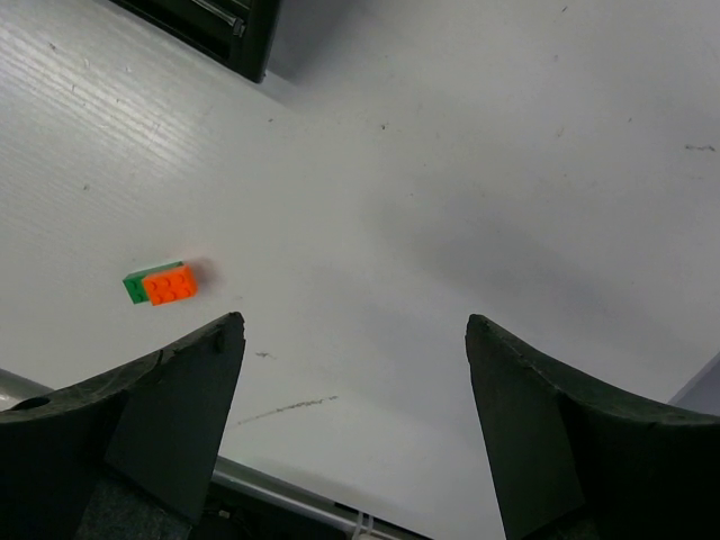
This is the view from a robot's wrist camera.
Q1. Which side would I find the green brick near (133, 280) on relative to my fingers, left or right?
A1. Left

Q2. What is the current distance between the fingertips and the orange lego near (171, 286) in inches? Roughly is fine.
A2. 5 inches

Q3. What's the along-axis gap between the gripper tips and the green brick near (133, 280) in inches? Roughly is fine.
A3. 3 inches

